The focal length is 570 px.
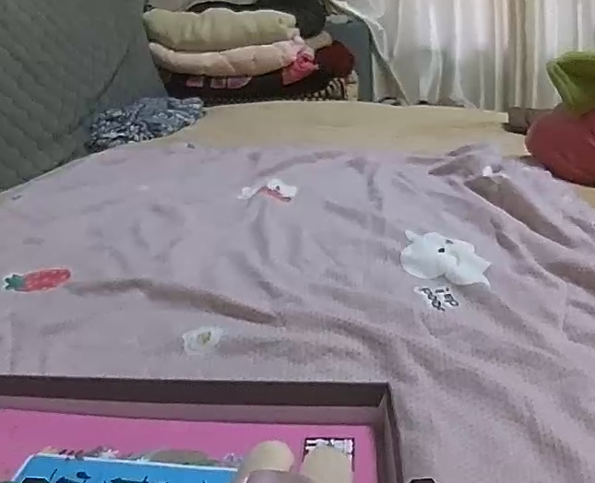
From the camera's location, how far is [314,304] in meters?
0.493

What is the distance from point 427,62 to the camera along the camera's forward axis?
264.3cm

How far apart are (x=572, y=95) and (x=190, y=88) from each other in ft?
4.321

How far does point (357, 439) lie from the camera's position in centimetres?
33.8

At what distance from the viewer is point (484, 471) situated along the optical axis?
299mm

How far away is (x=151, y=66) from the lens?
1807mm

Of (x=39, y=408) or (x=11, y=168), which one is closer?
(x=39, y=408)

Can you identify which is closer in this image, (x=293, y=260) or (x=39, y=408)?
(x=39, y=408)

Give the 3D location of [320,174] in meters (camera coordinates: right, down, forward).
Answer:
(0.036, -0.102, 0.863)

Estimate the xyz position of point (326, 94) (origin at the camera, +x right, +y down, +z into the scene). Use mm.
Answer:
(106, -515, 1947)

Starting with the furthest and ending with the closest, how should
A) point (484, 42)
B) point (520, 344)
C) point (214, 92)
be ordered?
point (484, 42)
point (214, 92)
point (520, 344)

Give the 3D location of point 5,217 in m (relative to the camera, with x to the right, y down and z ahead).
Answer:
(-0.416, -0.046, 0.747)

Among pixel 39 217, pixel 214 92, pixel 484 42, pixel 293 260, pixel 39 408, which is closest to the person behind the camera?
pixel 39 408

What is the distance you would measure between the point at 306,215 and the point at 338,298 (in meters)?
0.214

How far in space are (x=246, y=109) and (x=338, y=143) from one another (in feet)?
1.987

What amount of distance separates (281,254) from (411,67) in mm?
2318

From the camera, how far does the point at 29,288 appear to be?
0.563 metres

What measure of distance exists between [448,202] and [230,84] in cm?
129.0

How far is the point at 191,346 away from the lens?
0.445 metres

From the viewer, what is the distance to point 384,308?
47.9 cm

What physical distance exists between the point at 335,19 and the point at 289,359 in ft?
7.955

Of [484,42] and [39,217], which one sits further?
[484,42]

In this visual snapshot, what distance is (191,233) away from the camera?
657 millimetres
